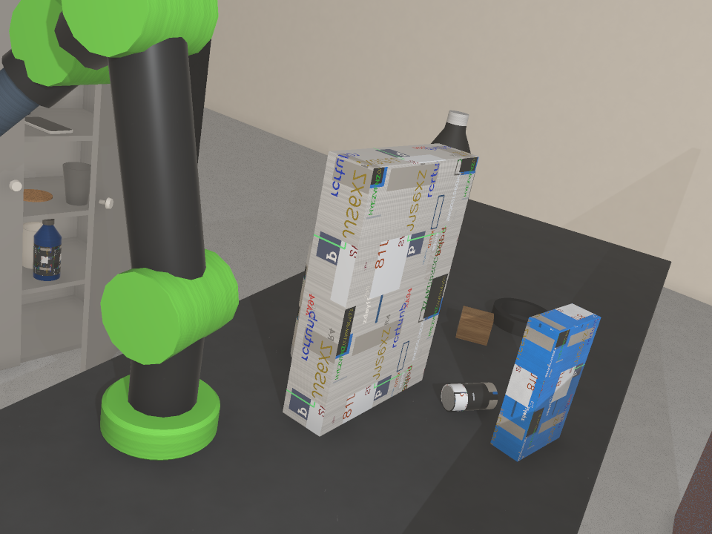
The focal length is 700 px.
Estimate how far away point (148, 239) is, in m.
0.611
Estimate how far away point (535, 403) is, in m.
0.746
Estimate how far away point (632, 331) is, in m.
1.200
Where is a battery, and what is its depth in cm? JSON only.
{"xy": [469, 397], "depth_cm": 83.4}
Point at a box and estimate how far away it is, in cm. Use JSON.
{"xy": [544, 380], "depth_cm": 73.6}
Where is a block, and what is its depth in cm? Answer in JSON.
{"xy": [475, 325], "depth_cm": 103.0}
